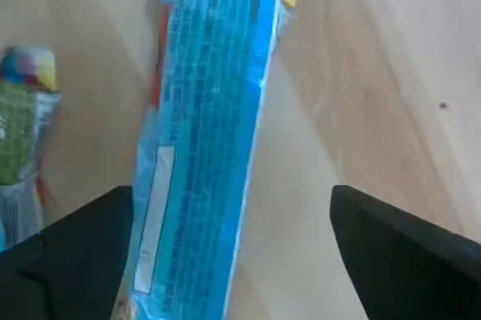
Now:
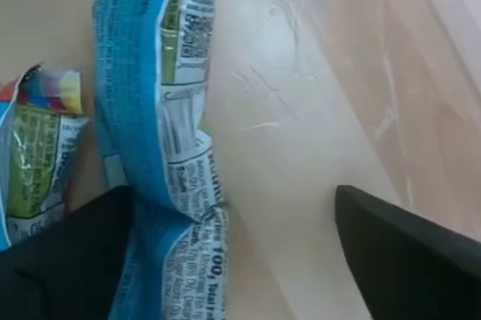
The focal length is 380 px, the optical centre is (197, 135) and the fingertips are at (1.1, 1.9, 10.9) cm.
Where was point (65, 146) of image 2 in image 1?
[42, 119]
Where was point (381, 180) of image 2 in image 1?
[318, 151]
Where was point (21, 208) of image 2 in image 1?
[3, 176]
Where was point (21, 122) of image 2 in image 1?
out of view
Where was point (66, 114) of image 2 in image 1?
[41, 90]
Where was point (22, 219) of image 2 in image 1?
[3, 185]
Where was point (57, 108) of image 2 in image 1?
[33, 85]
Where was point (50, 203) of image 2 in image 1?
[27, 171]
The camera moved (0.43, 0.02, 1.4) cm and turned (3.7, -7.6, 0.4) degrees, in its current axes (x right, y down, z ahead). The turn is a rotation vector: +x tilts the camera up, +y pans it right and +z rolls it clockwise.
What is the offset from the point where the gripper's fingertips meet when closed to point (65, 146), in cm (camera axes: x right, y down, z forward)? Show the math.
In image 1: (42, 119)
Lens distortion: small
Without the rotation = (42, 119) rotated by (-3.7, 7.6, -0.4) degrees = (98, 145)
Disparity in x = 98 − 65 = 33 px
Pixels from centre = 98 − 197 = -99 px
Depth = (focal length × move right − pixels from centre × move ahead) ÷ disparity = (380 × 0.43 − (-99) × 1.4) ÷ 33 = (163.4 − (-138.6)) ÷ 33 = 302 ÷ 33 = 9.2 cm
Right of the camera = (x − centre x) × depth ÷ focal length = (65 − 197) × 9.2 ÷ 380 = -3.2 cm
Down from the camera = (y − centre y) × depth ÷ focal length = (146 − 135) × 9.2 ÷ 380 = 0.3 cm
From the fingertips = (right, down, depth) − fingertips = (-3.2, 0.3, 9.2) − (1.1, 1.9, 10.9) = (-4.3, -1.6, -1.7) cm
Between the fingers? no
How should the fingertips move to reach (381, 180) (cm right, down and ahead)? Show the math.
In image 1: (318, 151)
Lens distortion: small
Without the rotation = (318, 151) rotated by (-3.7, 7.6, -0.4) degrees = (377, 176)
Disparity in x = 377 − 381 = -4 px, too small to triangulate
Estimated depth ≈ 11.4 cm
Right of the camera = (x − centre x) × depth ÷ focal length = (381 − 197) × 11.4 ÷ 380 = 5.5 cm
Down from the camera = (y − centre y) × depth ÷ focal length = (180 − 135) × 11.4 ÷ 380 = 1.4 cm
From the fingertips = (right, down, depth) − fingertips = (5.5, 1.4, 11.4) − (1.1, 1.9, 10.9) = (4.4, -0.5, 0.5) cm
Between the fingers? maybe
